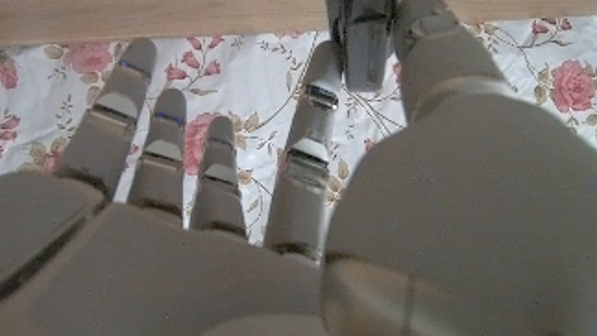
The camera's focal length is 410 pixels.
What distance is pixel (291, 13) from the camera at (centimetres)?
53.6 cm

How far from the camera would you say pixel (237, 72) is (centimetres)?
57.5 cm

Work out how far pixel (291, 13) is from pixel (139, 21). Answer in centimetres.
19.6 cm

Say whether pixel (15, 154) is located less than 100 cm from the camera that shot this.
yep

